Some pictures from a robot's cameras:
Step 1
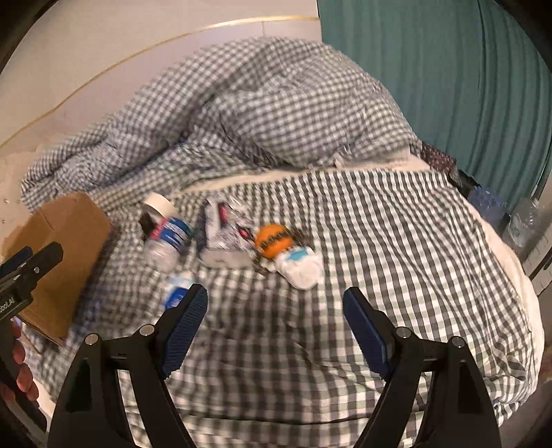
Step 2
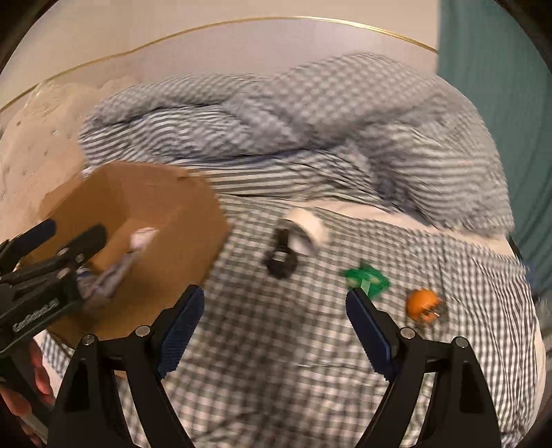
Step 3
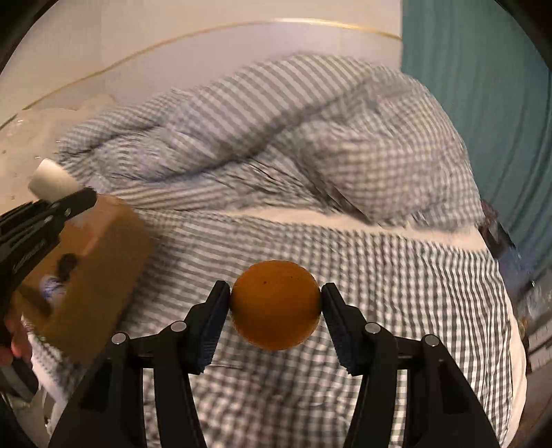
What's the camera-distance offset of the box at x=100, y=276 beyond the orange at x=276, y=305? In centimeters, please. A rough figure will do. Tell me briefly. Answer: by 13 cm
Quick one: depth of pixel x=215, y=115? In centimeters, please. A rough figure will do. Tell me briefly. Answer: Roughly 34 cm from the viewpoint.
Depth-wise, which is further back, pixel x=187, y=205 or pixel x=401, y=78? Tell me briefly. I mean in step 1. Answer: Pixel x=401, y=78 is farther.
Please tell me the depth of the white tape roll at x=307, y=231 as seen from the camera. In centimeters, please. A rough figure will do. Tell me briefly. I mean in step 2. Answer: Close to 31 cm.
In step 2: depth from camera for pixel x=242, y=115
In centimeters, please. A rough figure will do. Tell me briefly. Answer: Maybe 36 cm.
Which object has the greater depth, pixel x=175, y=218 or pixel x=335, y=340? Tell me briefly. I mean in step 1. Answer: Pixel x=175, y=218.
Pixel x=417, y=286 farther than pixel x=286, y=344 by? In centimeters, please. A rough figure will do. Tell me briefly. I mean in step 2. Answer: Close to 6 cm.
